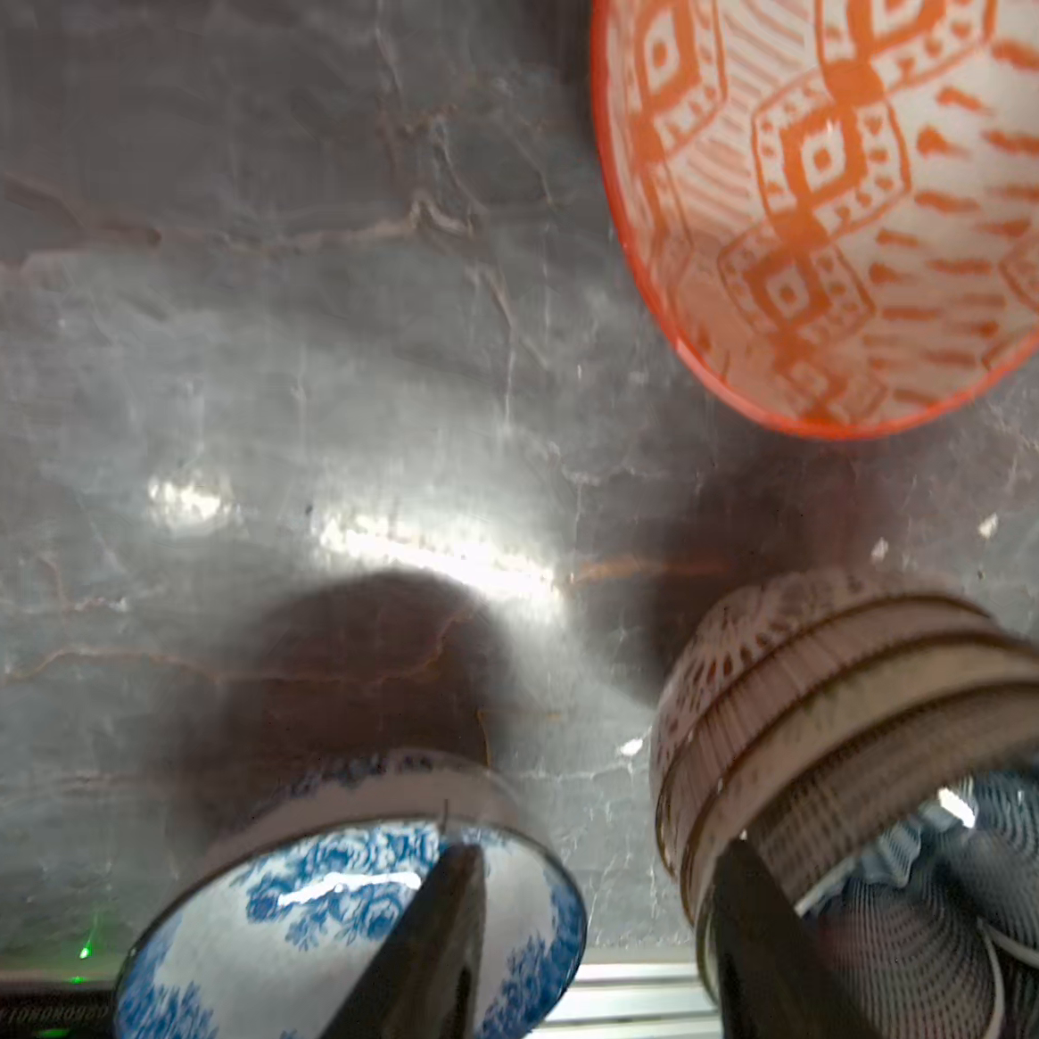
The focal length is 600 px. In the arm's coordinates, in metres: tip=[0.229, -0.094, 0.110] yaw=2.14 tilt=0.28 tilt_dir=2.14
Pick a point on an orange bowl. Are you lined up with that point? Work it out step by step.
Orange bowl: at (880, 172)
Where the gripper would land: (504, 559)
Offset right in the image ≈ 0.097 m
Offset up in the image ≈ 0.094 m
Image right, in the arm's axes = (cos(yaw), sin(yaw)) = (cos(2.14), sin(2.14)) = (-0.539, 0.842)
Image up, in the arm's axes = (-sin(yaw), cos(yaw)) = (-0.842, -0.539)
Move = offset right × image right + offset up × image up = 0.097 × (-0.539, 0.842) + 0.094 × (-0.842, -0.539) = (-0.131, 0.031) m
Target = tip + move = (0.229, -0.094) + (-0.131, 0.031) = (0.098, -0.063) m
Distance to move = √((-0.131)² + 0.031²) = 0.135 m
Lined up (within 0.02 m)? 0.135 ≥ 0.02, so no
